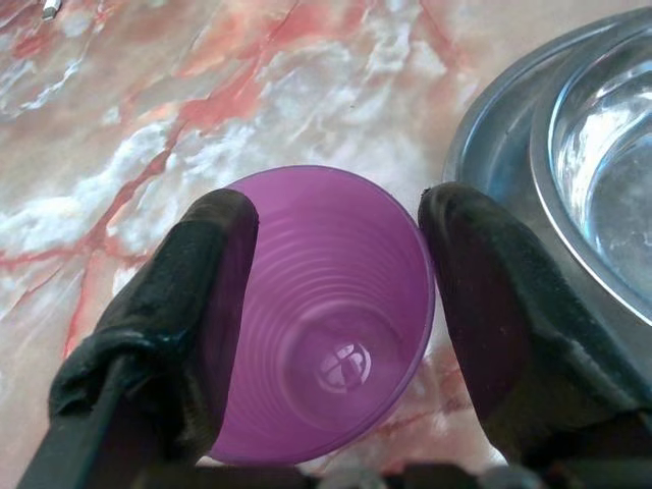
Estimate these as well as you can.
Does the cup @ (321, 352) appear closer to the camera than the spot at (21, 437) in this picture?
Yep.
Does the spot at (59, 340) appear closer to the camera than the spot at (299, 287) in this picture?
Nope.
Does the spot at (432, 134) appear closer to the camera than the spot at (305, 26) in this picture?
Yep.
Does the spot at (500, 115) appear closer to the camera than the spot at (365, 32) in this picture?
Yep.
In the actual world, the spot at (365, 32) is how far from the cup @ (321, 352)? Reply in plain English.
They're about 9.2 inches apart.
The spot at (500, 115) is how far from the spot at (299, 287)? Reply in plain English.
I'd say 4.8 inches.
